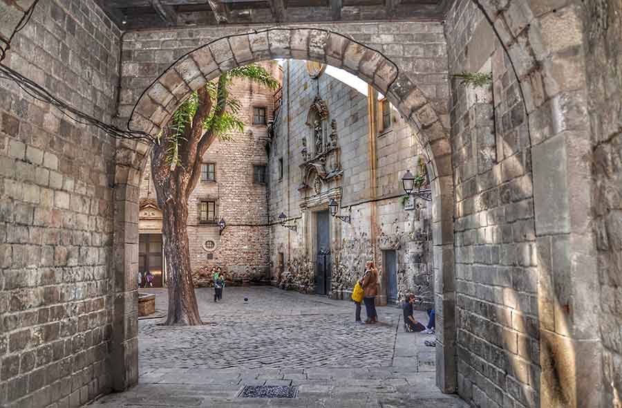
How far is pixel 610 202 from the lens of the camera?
2.46 meters

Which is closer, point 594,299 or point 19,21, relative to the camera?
point 594,299

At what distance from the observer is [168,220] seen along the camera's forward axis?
1116 cm

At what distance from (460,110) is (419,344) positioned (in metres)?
4.48

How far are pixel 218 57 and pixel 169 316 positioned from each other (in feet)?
22.4

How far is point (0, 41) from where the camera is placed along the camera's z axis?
11.7ft

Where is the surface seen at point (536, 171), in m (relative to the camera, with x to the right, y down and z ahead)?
(1.28, -0.18, 2.96)

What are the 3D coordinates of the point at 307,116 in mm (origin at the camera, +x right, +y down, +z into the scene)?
(-142, -3265, 19500)

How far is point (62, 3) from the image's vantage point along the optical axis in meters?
5.06

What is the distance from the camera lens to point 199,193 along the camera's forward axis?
2403 cm

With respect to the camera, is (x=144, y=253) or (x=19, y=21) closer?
(x=19, y=21)

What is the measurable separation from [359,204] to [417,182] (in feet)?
10.5

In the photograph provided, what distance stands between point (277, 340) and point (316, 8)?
5.85 metres

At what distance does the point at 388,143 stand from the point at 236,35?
8.33 meters

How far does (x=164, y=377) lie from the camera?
6.50 metres

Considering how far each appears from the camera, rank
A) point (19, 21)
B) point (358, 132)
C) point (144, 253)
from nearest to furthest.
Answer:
point (19, 21) → point (358, 132) → point (144, 253)

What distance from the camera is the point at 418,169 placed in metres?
12.6

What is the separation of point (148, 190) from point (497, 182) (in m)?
21.2

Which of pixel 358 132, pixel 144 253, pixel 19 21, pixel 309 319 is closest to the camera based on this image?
pixel 19 21

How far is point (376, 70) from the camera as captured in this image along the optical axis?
244 inches

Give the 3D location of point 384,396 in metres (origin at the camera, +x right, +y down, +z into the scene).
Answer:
(0.78, 2.05, 5.56)

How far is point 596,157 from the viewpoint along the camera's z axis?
2.58 metres

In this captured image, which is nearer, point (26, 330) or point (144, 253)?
point (26, 330)
